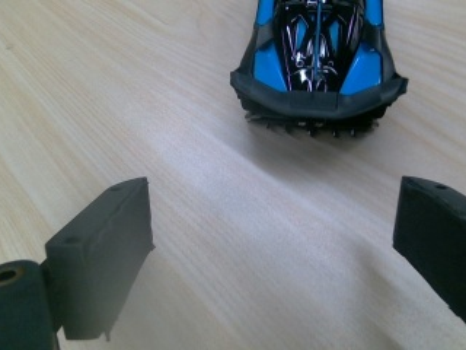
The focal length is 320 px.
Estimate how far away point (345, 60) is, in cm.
13.3
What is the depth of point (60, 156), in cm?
16.2
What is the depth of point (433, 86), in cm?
15.5
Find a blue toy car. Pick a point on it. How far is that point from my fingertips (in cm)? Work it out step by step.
Where the fingertips would meet: at (269, 193), depth ≈ 11.2 cm
Blue toy car: at (316, 80), depth ≈ 12.9 cm
Forward = object depth - fingertip depth = 12.9 - 11.2 = 1.7 cm
Right of the fingertips ≈ 2.1 cm
Down from the fingertips ≈ -4.5 cm
Total distance = √(forward² + right² + down²) = √(1.7² + 2.1² + (-4.5)²) = 5.2 cm
